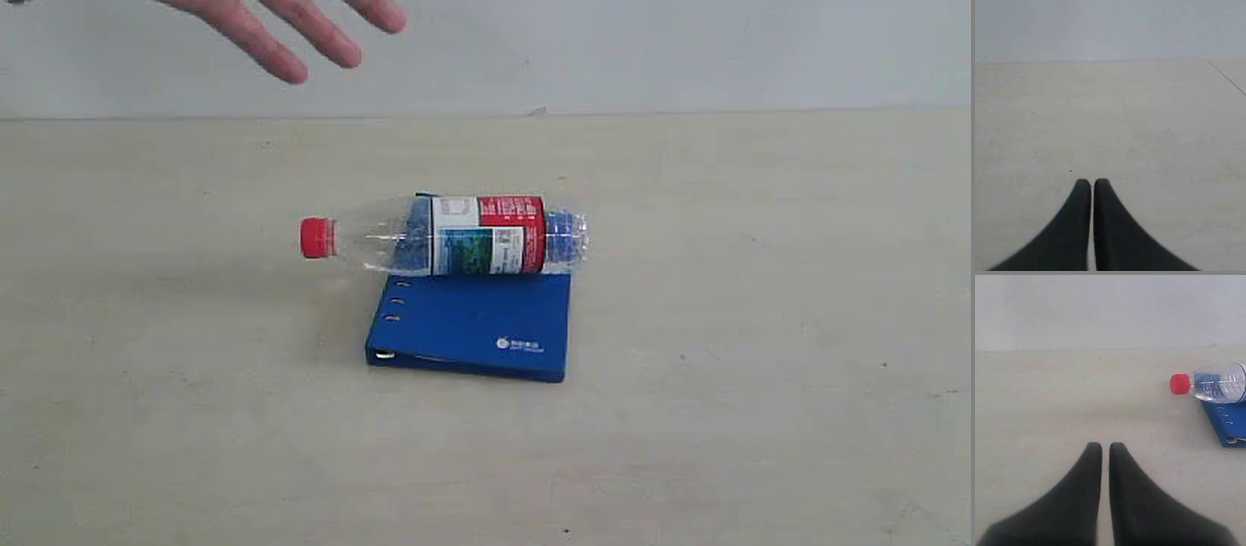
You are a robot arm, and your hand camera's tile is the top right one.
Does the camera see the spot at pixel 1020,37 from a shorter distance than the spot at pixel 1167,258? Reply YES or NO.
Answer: NO
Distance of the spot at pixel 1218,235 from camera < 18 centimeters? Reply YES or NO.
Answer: NO
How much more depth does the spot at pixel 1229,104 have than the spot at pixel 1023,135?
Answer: Around 10.0 centimeters deeper.
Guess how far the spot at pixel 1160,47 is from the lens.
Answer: Maybe 65.8 centimeters.
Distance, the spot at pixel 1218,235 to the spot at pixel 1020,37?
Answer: 53.8 centimeters or so.
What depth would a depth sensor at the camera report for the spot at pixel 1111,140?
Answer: About 42.4 centimeters.
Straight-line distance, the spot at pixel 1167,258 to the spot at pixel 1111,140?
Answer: Somewhere around 35.8 centimeters.
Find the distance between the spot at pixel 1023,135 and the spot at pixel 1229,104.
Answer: About 37.0 centimeters apart.
